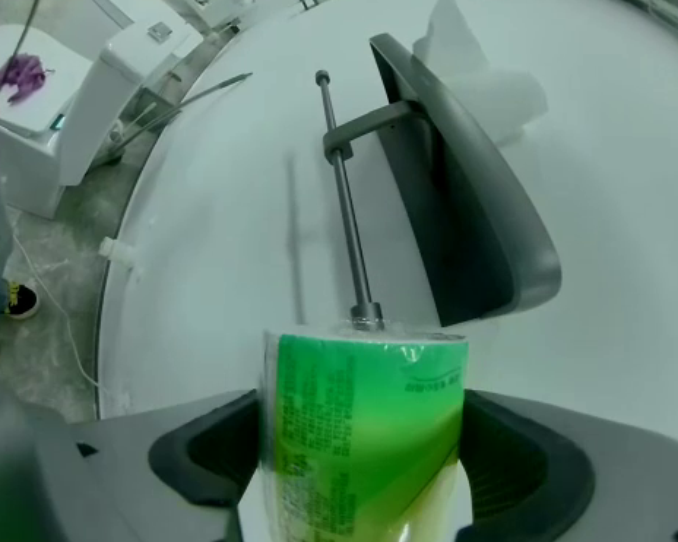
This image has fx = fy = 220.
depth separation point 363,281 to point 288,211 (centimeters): 14.5
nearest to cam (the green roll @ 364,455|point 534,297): green roll @ 364,455
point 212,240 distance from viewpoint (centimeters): 32.5
